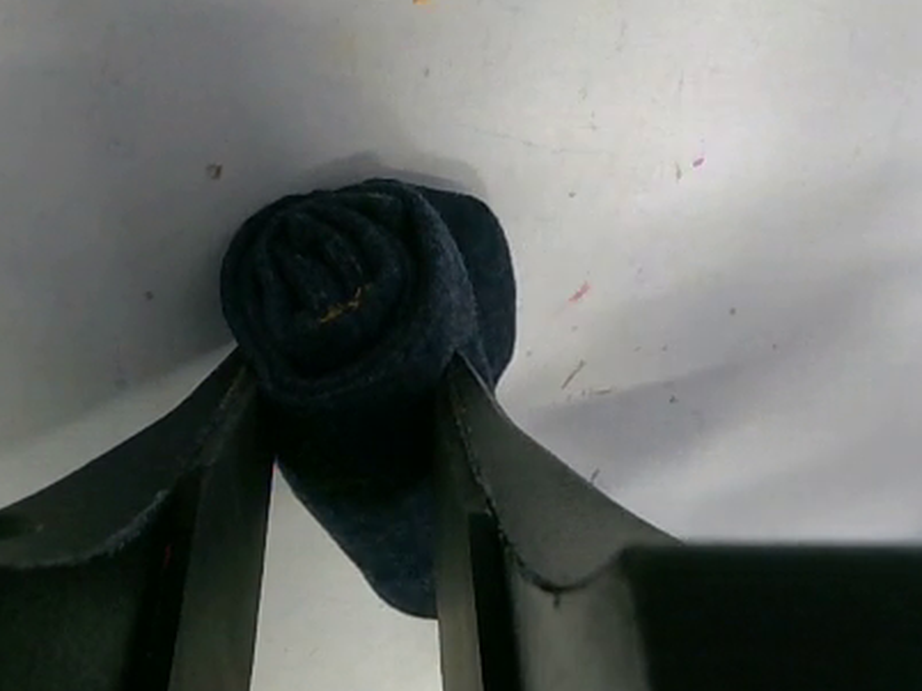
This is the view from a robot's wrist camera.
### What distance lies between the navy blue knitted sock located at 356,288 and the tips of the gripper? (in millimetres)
19

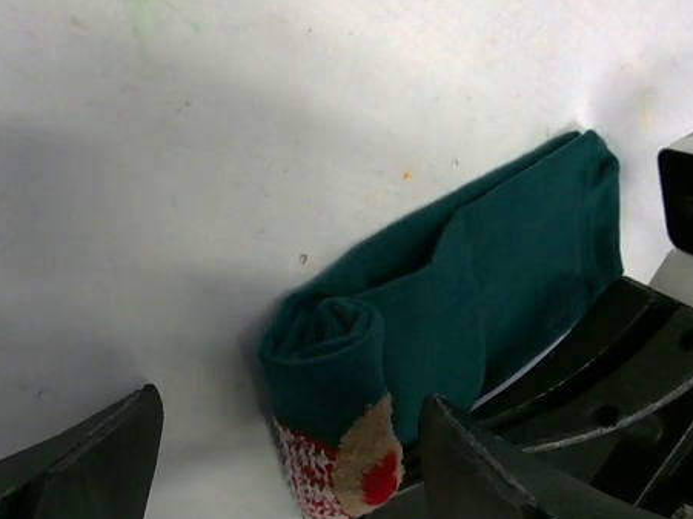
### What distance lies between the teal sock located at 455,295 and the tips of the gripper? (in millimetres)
80

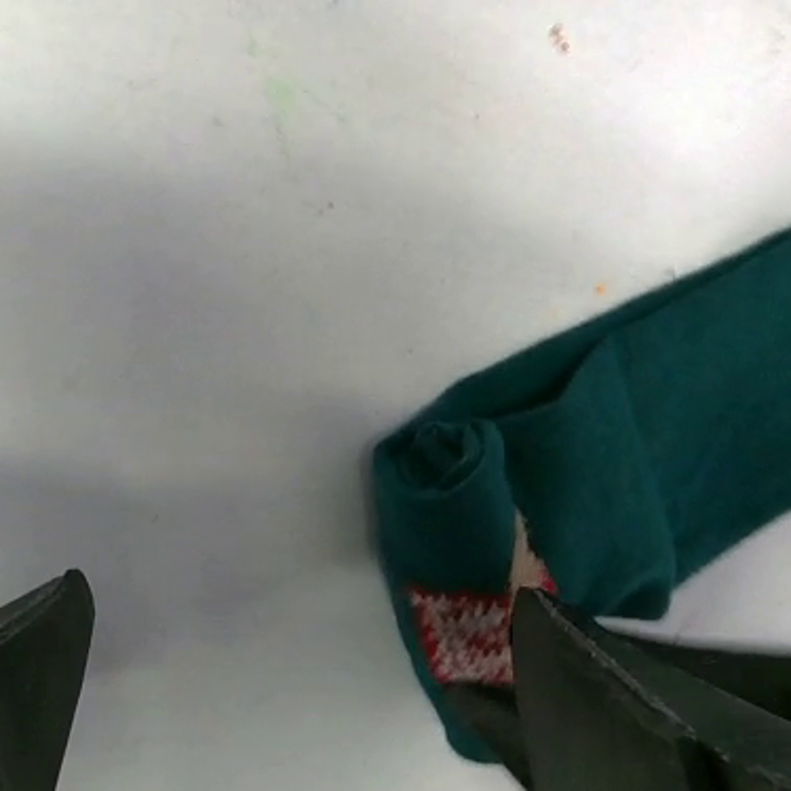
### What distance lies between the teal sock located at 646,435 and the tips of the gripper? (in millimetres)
117

